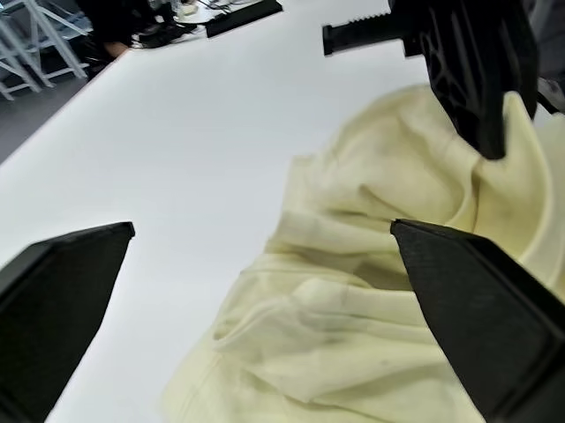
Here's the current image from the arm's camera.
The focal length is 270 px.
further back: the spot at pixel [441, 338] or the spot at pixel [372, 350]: The spot at pixel [372, 350]
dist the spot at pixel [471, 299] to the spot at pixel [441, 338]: 1.7 centimeters
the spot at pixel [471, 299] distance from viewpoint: 6.1 centimeters
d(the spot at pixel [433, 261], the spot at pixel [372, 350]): 7.7 centimeters
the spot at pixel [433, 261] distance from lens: 7.5 centimeters
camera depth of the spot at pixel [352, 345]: 13.5 centimeters
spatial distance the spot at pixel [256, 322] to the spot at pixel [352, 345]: 5.0 centimeters
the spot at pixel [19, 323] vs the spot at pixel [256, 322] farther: The spot at pixel [256, 322]
